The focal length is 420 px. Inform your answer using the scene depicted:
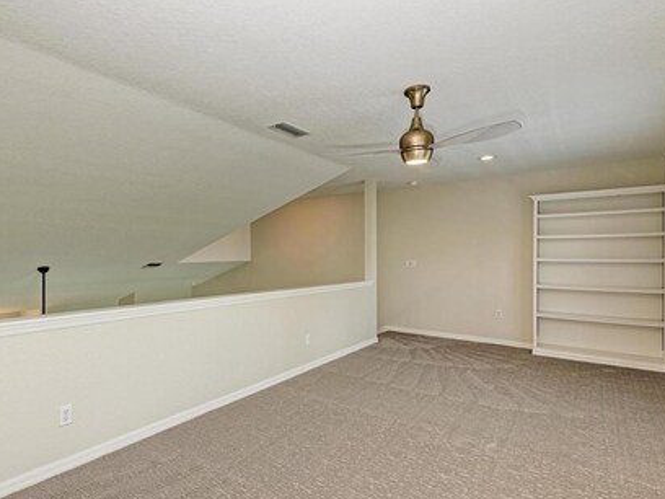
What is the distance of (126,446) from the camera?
2.79m

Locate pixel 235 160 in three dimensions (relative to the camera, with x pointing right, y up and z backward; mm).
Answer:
(-931, 830, -3841)

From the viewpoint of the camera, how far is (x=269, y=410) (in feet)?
11.6

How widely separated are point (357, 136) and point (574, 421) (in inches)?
114

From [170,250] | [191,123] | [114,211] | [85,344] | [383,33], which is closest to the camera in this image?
[383,33]

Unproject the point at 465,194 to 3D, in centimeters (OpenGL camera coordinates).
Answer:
(192, 81, -656)

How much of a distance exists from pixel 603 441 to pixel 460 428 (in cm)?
94

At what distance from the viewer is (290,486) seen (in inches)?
94.9

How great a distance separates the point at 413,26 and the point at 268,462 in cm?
264

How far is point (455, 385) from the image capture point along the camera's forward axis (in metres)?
4.40

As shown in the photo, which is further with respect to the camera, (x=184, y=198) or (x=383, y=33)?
(x=184, y=198)

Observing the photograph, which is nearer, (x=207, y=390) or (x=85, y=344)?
(x=85, y=344)

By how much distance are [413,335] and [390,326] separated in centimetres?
47

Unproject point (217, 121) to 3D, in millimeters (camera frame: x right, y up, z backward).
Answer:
(-916, 998, -3191)

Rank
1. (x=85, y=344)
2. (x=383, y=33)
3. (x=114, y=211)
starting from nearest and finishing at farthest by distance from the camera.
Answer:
(x=383, y=33) → (x=85, y=344) → (x=114, y=211)

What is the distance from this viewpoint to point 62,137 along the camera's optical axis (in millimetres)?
2618

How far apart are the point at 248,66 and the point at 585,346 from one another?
17.6ft

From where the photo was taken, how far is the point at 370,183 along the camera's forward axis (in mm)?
6074

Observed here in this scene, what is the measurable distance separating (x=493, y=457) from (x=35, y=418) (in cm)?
290

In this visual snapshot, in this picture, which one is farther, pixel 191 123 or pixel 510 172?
pixel 510 172

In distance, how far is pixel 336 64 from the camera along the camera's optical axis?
2414mm

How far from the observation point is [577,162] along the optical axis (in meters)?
5.41

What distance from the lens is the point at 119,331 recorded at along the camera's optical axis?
2801 millimetres
